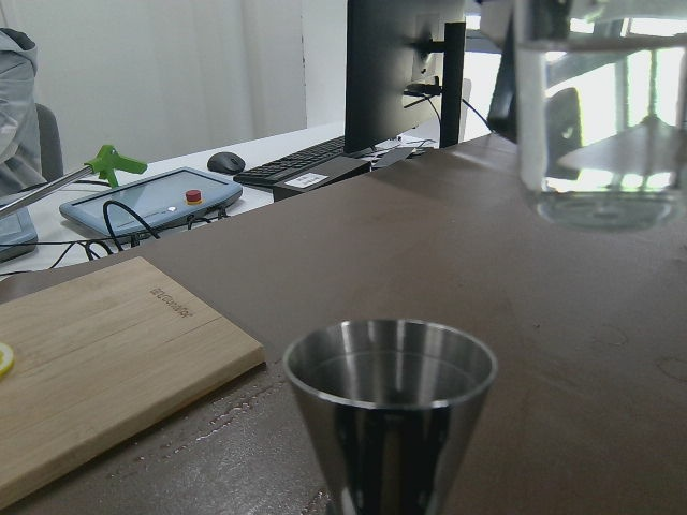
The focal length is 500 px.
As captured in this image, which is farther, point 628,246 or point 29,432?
point 628,246

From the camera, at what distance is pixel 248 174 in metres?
1.146

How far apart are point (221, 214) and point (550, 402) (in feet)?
2.434

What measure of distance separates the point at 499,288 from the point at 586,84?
419 millimetres

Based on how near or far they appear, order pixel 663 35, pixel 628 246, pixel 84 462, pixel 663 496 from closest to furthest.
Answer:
pixel 663 35 < pixel 663 496 < pixel 84 462 < pixel 628 246

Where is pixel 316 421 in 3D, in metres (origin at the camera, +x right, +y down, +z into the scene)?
(-0.006, 0.033, 0.102)

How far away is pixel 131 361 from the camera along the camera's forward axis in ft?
1.331

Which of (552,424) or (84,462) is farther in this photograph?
(552,424)

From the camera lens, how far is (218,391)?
396 millimetres

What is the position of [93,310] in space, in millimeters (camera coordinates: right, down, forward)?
(-237, 48, 472)

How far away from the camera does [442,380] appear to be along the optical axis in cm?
12.8

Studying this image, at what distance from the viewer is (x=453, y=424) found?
0.313ft

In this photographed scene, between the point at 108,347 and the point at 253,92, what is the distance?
228.1 cm

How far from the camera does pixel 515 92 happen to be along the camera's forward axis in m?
0.155

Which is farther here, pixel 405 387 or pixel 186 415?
pixel 186 415

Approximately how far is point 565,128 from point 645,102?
0.065 feet

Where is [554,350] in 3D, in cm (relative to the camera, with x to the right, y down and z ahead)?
(18.3, 7.8, 43.5)

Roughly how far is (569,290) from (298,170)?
29.32 inches

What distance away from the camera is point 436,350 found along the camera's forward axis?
0.425 ft

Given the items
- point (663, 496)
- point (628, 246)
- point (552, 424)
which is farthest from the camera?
point (628, 246)

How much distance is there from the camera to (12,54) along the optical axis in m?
1.105

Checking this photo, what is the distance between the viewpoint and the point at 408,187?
0.816 m

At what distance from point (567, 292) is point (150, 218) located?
706 mm
